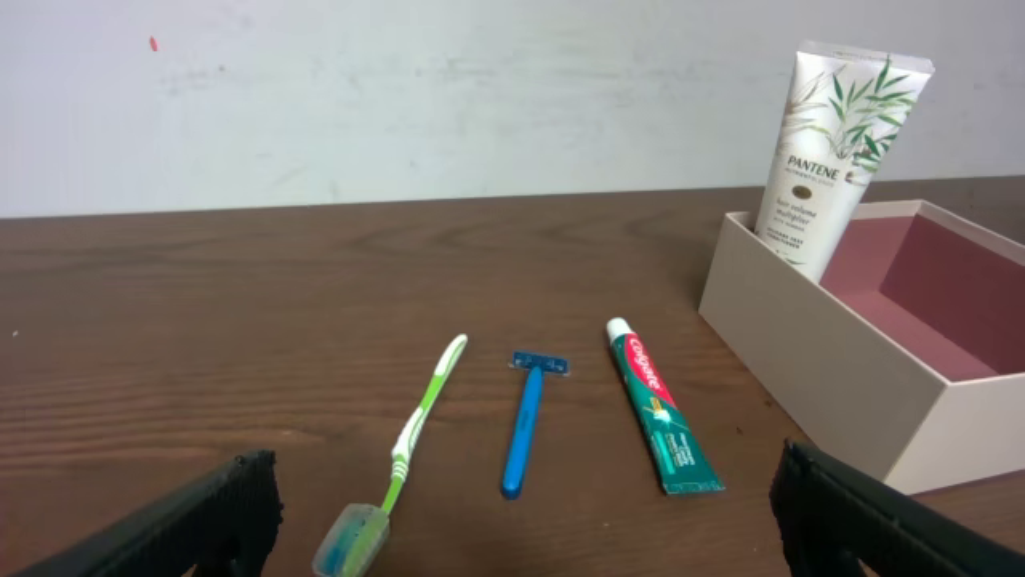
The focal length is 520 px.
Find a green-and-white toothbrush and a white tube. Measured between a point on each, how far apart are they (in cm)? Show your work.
Green-and-white toothbrush: pixel (357, 534), depth ~ 24.7 cm
White tube: pixel (856, 87), depth ~ 29.3 cm
Offset across the image ~ 35.5 cm
Depth offset = 29.3 - 24.7 = 4.6 cm
Distance = sqrt(offset across the image**2 + depth offset**2) = sqrt(35.5**2 + 4.6**2) = 35.8 cm
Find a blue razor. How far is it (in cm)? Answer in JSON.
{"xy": [538, 363], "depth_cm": 36.5}
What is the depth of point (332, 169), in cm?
57.0
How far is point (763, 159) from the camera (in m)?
0.672
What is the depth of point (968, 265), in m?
0.397
